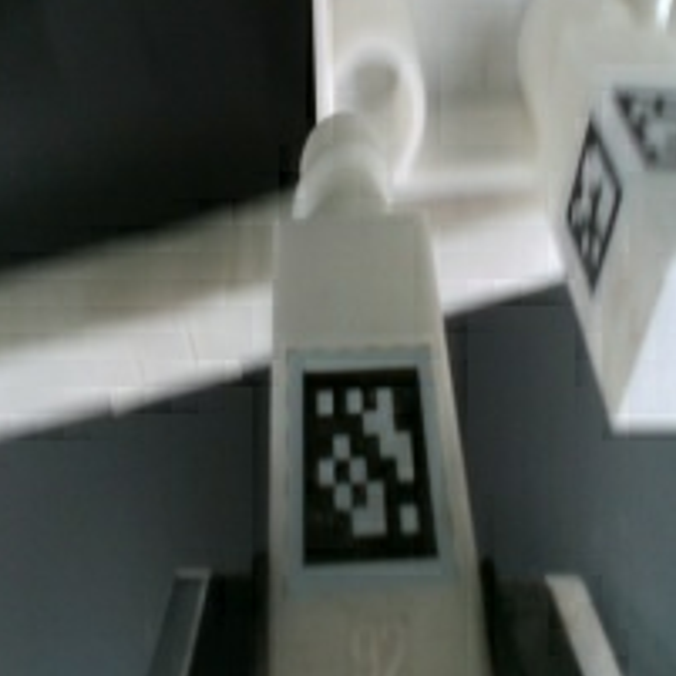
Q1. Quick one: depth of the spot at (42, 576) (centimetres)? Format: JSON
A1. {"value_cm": 30.0}

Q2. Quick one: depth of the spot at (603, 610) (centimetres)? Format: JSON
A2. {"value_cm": 34.5}

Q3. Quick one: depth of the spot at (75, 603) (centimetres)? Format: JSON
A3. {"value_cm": 31.4}

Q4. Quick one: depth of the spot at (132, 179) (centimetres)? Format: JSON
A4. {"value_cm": 20.0}

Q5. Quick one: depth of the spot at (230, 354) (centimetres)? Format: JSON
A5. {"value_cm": 19.8}

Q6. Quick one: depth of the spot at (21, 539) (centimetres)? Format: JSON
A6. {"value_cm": 28.5}

